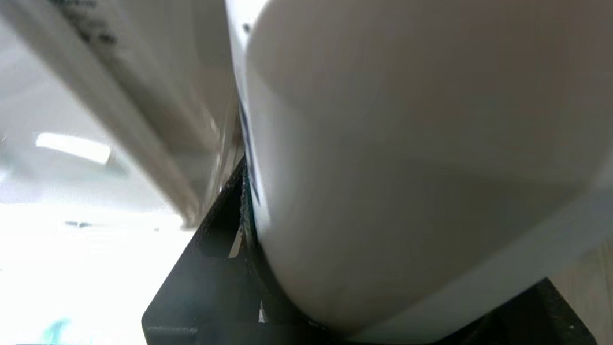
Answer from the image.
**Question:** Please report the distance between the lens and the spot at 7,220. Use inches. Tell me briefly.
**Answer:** 16.7 inches, roughly.

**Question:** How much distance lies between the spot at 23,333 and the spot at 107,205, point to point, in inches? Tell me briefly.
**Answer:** Just about 8.1 inches.

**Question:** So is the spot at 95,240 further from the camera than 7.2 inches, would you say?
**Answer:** yes

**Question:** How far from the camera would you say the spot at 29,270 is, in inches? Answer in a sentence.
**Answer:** The camera is 16.9 inches from the spot at 29,270.

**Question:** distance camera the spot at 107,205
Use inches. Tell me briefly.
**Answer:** Roughly 16.3 inches.

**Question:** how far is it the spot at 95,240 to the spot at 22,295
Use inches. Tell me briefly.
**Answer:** About 4.2 inches.

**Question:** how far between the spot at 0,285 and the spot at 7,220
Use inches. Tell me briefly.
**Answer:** Close to 3.0 inches.

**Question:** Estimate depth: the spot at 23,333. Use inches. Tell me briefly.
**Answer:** Depth: 18.0 inches.

